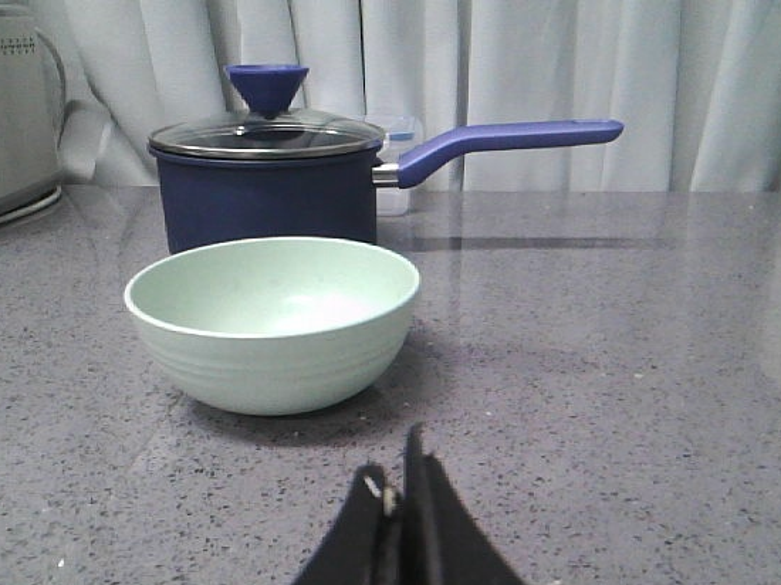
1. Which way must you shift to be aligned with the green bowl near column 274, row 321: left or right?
Left.
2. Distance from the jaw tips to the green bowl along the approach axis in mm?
Around 265 millimetres.
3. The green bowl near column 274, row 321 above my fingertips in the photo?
Yes.
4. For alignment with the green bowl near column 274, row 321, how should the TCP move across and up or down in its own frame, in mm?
68 millimetres to the left; 64 millimetres down.
